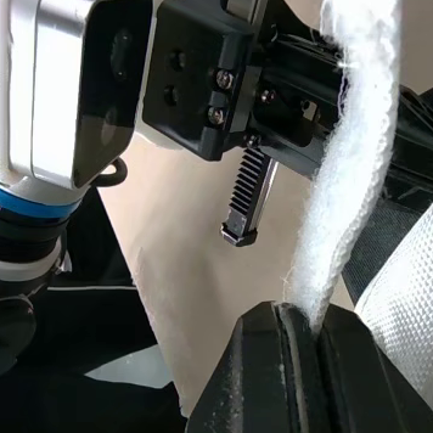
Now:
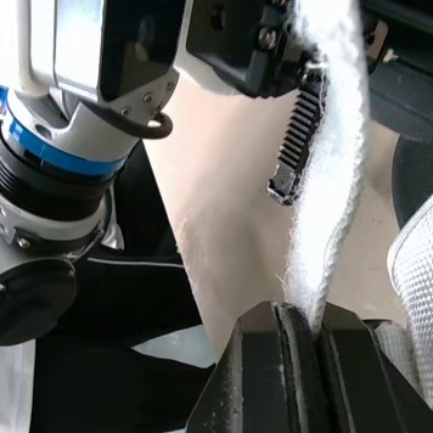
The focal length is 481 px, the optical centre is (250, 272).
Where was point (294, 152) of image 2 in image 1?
[244, 200]
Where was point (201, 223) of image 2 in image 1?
[155, 256]
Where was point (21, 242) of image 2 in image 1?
out of view
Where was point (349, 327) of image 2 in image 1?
on the gripper
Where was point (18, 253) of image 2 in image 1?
out of view
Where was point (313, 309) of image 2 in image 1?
on the gripper
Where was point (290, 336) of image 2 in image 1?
on the gripper
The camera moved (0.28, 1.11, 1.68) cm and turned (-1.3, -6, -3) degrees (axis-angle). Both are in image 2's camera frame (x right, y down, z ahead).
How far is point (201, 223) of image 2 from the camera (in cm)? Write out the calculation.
Match in image 1: (155, 256)
Lens distortion: small
With the camera's turn undone = (155, 256) rotated by (1.3, 6, 3) degrees = (208, 242)
Parallax in y = 242 − 223 = 19 px
Pixels from centre = 242 − 272 = -30 px
Depth = (focal length × move down − pixels from centre × move ahead) / parallax = (481 × 1.11 − (-30) × 1.68) / 19 = (533.91 − (-50.4)) / 19 = 584.31 / 19 = 30.8 cm
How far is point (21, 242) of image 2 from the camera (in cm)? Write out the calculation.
Match in image 1: out of view, so can't triangulate
Estimated depth ≈ 22.4 cm
